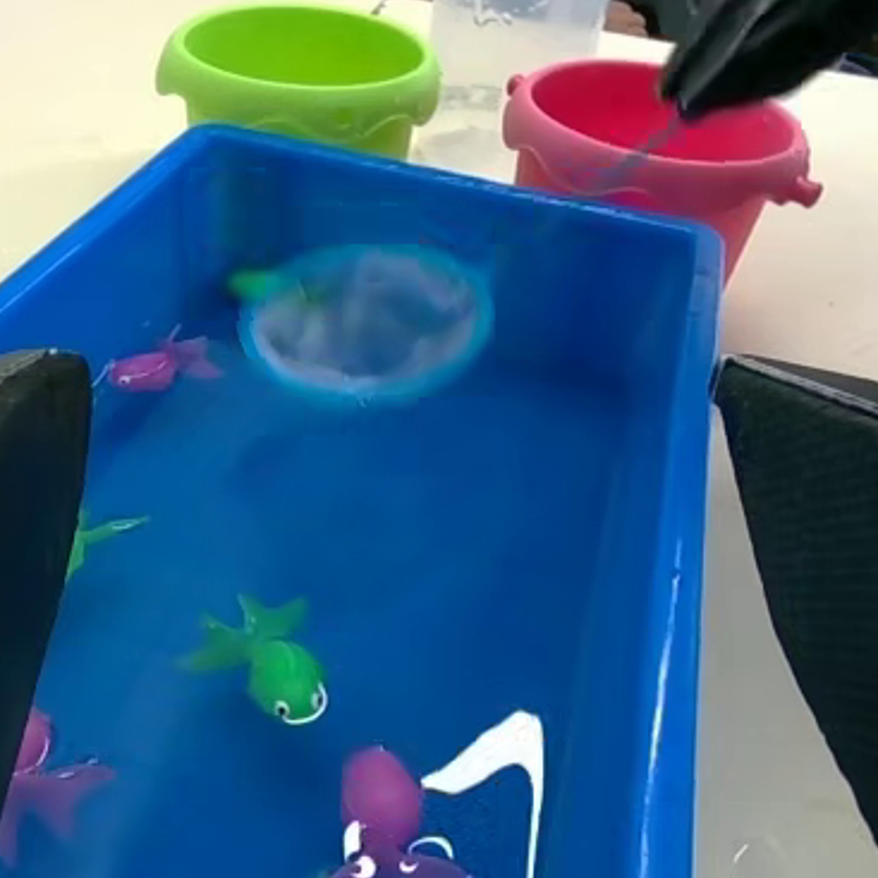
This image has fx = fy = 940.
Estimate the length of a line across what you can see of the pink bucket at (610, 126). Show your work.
True size ≈ 11.2 cm
Edges: (510, 82), (779, 202)
Size in pixels = √((779 − 510)² + (202 − 82)²) = 295 px
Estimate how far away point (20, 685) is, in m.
0.074
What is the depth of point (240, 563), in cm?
26.4
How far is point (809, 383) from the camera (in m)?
0.082
